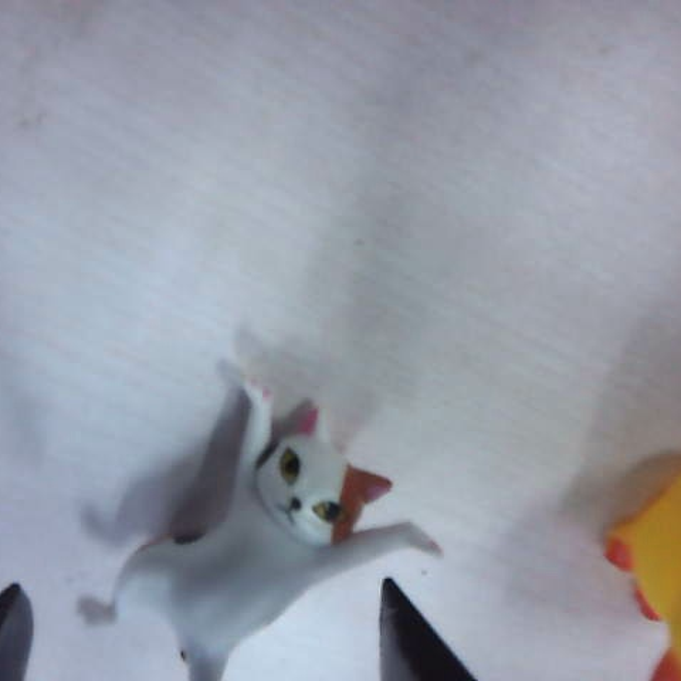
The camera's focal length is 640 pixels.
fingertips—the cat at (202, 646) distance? 26 millimeters.
